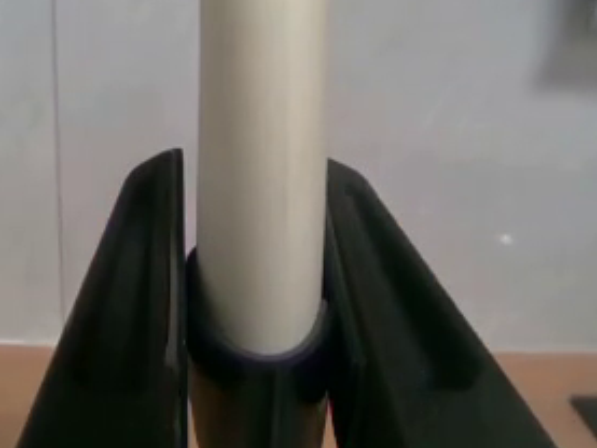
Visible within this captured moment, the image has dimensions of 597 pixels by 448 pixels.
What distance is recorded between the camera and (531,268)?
76.5cm

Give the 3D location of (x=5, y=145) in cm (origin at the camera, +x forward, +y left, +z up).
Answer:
(59.3, 26.0, 7.0)

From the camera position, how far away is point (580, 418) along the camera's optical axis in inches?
28.53

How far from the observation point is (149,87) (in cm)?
59.2

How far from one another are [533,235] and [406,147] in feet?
0.579

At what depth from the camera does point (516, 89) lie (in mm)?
656

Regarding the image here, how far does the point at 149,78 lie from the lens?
23.13 inches

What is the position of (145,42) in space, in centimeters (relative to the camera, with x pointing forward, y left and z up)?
(57.2, 12.8, 15.3)

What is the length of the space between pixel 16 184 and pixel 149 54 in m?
0.174

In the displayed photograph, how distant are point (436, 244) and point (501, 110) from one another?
0.144 meters

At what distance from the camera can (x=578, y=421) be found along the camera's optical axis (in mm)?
721

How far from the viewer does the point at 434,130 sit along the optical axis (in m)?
0.662

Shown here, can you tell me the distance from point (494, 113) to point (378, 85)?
114mm

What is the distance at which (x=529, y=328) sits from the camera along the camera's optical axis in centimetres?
80.7

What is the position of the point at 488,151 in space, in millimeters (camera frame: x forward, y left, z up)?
(684, -174, 68)

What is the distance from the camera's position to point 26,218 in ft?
2.079
